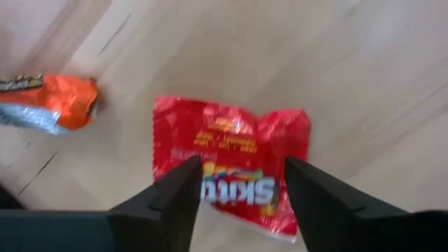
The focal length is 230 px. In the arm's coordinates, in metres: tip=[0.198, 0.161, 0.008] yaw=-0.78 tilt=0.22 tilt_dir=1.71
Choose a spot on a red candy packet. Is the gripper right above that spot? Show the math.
Red candy packet: pixel (231, 137)
Going straight down, the gripper lands at: (247, 163)
Offset right in the picture ≈ -0.008 m
Offset up in the picture ≈ 0.013 m
Picture right, in the arm's axes = (cos(yaw), sin(yaw)) = (cos(-0.78), sin(-0.78)) = (0.711, -0.703)
Picture up, in the arm's axes = (-sin(yaw), cos(yaw)) = (0.703, 0.711)
Move = offset right * picture right + offset up * picture up = -0.008 * (0.711, -0.703) + 0.013 * (0.703, 0.711) = (0.003, 0.015) m
Target = tip + move = (0.198, 0.161) + (0.003, 0.015) = (0.201, 0.176) m
Length of the move = sqrt(0.003^2 + 0.015^2) = 0.015 m
Lined up (within 0.02 m)? 0.015 < 0.02, so yes
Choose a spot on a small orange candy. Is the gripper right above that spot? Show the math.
Small orange candy: pixel (53, 105)
Going straight down, the gripper lands at: (247, 163)
Offset right in the picture ≈ -0.106 m
Offset up in the picture ≈ 0.027 m
Picture right, in the arm's axes = (cos(yaw), sin(yaw)) = (cos(-0.78), sin(-0.78)) = (0.711, -0.703)
Picture up, in the arm's axes = (-sin(yaw), cos(yaw)) = (0.703, 0.711)
Move = offset right * picture right + offset up * picture up = -0.106 * (0.711, -0.703) + 0.027 * (0.703, 0.711) = (-0.056, 0.094) m
Target = tip + move = (0.198, 0.161) + (-0.056, 0.094) = (0.142, 0.255) m
Length of the move = sqrt((-0.056)^2 + 0.094^2) = 0.109 m
Lined up (within 0.02 m)? 0.109 >= 0.02, so no
